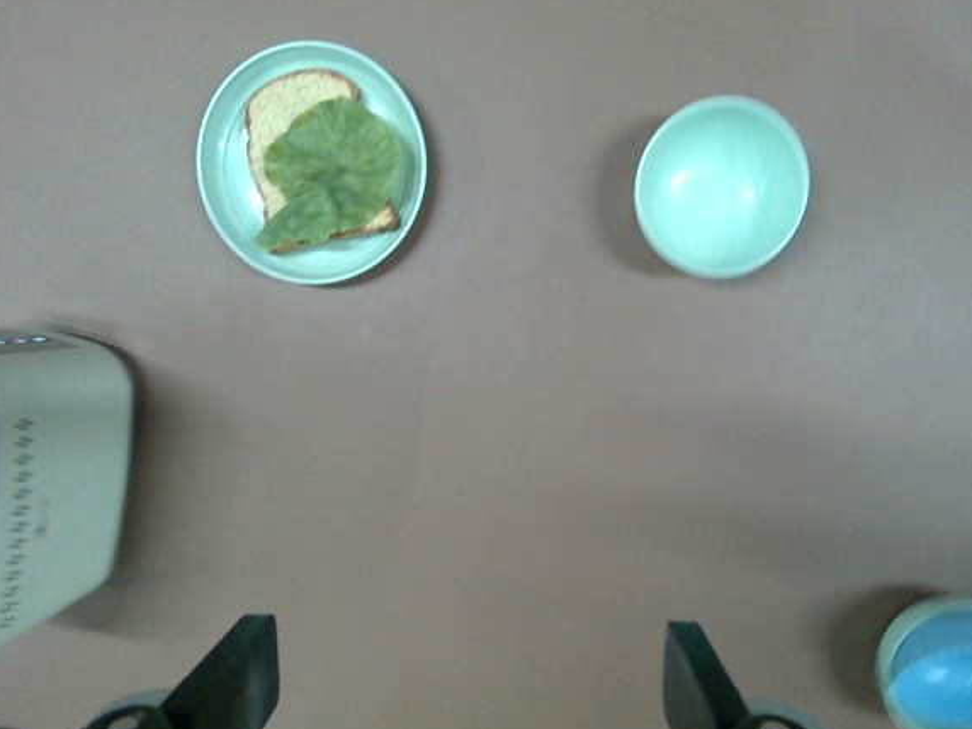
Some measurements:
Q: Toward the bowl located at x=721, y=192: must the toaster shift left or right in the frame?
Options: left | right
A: right
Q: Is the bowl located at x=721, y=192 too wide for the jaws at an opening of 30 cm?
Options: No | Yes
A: No
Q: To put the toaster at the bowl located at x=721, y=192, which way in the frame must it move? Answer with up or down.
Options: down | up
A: up
